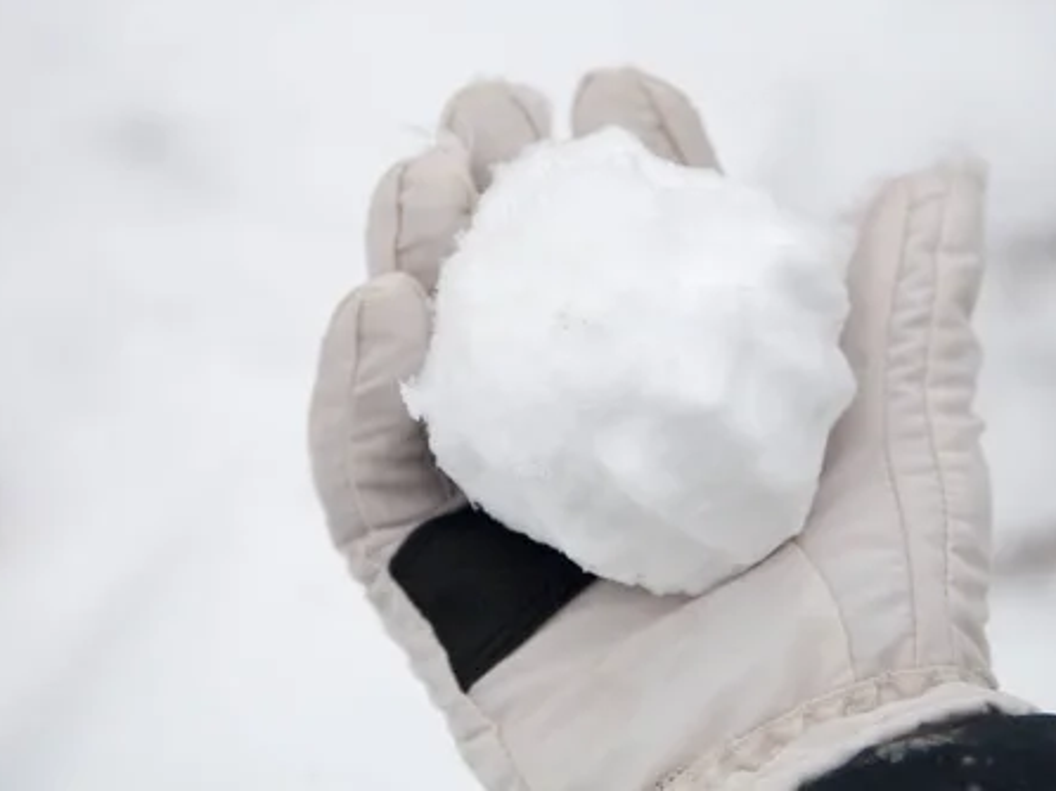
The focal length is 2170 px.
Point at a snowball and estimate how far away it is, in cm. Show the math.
Location: (638, 361)
Opposite edges: (524, 157), (751, 564)
Size in the image = √((751 - 524)² + (564 - 157)²) = 466 px
Actual size ≈ 9.0 cm
Depth = focal length × actual size / size in the image = 2170 × 9.0 / 466 = 41.9 cm
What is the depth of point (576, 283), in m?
0.417
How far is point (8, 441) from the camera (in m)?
0.561
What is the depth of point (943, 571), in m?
0.424
